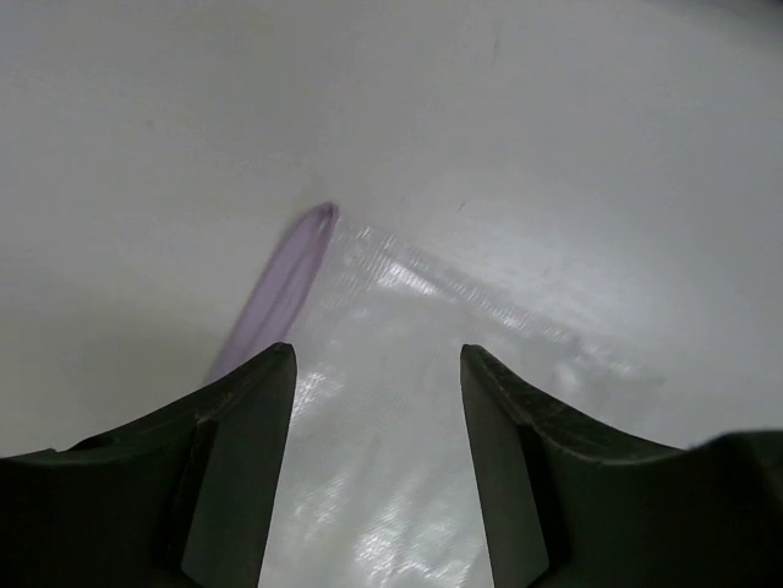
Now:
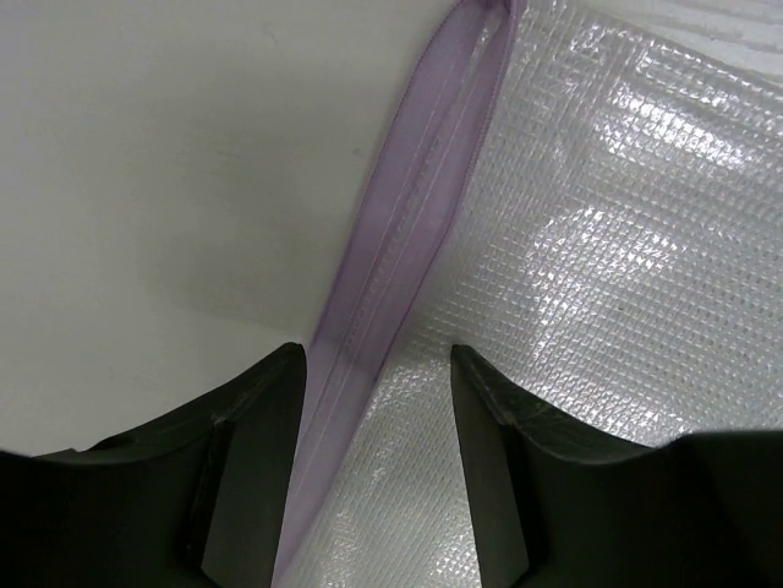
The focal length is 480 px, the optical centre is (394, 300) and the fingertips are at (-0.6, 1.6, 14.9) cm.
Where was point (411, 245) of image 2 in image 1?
[272, 331]
